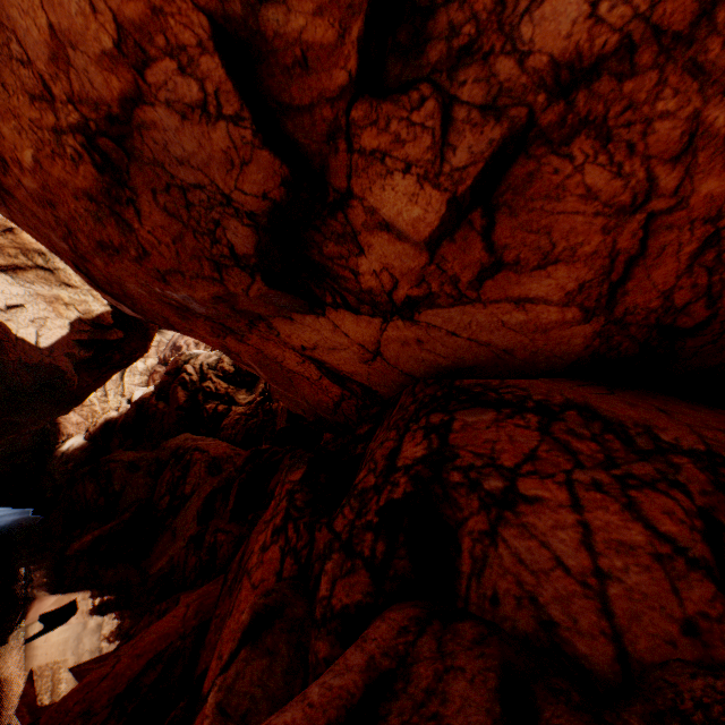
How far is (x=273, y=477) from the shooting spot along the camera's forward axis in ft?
67.4

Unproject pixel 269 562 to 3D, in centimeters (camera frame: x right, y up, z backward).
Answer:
(-149, -318, -577)

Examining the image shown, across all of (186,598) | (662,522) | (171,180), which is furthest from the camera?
(186,598)

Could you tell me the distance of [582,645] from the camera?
321 cm

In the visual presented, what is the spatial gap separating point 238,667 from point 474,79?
24.5 ft

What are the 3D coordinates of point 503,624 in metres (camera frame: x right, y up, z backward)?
(1.38, -2.57, -3.56)

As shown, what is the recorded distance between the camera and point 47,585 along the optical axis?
66.5ft

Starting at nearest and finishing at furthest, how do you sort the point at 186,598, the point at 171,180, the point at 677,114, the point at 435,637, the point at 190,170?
the point at 435,637
the point at 677,114
the point at 190,170
the point at 171,180
the point at 186,598

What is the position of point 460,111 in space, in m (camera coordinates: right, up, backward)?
(1.23, 3.15, -4.55)

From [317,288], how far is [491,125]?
4477mm

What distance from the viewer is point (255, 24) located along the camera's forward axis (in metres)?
4.52

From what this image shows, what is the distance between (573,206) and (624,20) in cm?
181

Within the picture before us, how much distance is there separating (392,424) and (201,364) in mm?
38973

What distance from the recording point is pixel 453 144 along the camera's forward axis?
4738 millimetres

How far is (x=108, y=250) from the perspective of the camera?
8.59m

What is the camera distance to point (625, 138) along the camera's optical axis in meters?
4.16

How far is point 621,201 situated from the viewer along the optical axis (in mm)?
4535

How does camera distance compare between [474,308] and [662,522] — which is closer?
[662,522]

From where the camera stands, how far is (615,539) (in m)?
3.49

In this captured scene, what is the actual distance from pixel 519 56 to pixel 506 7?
0.47 metres

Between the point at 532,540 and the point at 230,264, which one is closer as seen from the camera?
the point at 532,540

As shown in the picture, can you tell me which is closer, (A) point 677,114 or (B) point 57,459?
(A) point 677,114

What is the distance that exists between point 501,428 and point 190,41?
6632mm
